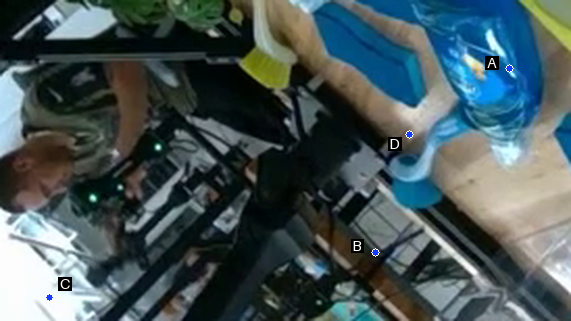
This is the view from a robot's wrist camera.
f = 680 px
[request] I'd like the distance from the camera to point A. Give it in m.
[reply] 0.38 m
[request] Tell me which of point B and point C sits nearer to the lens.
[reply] point B
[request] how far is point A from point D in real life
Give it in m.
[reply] 0.31 m
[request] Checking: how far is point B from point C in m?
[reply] 3.15 m
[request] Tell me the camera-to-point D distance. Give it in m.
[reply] 0.69 m
